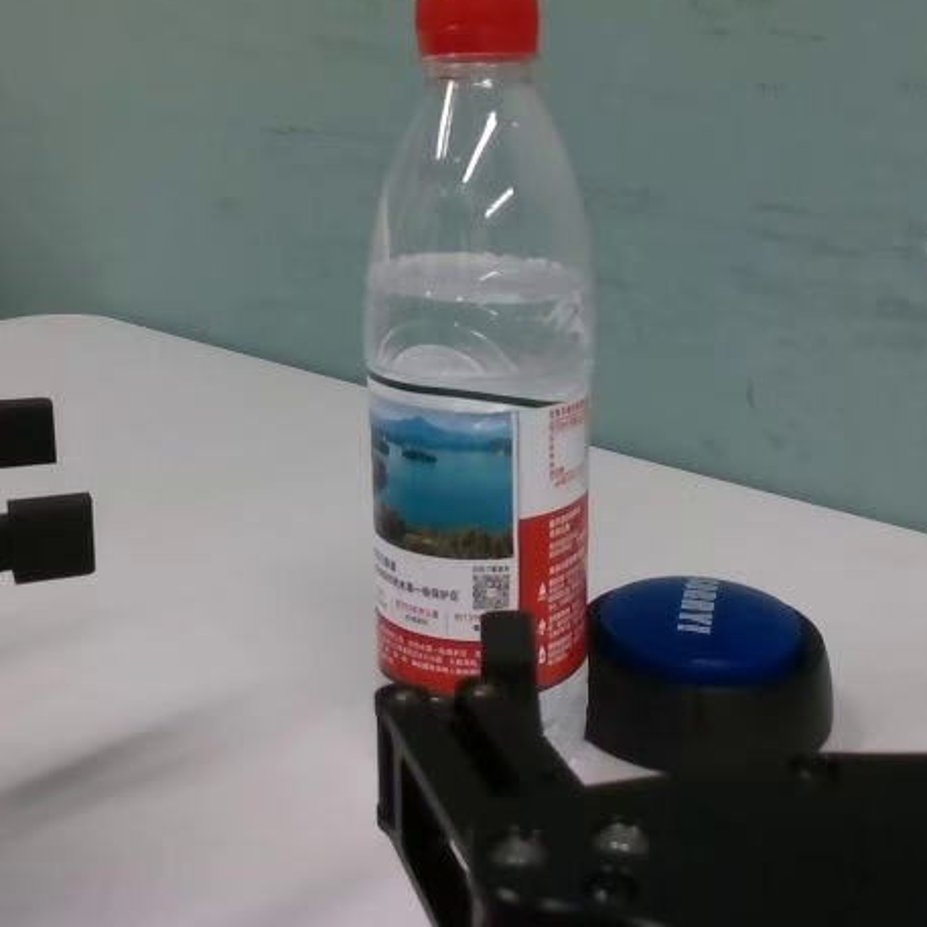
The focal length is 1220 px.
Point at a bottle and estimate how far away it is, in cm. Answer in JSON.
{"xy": [479, 307], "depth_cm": 31.0}
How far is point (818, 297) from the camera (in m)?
0.57
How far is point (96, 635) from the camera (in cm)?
45.9
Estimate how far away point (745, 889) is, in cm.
10.3
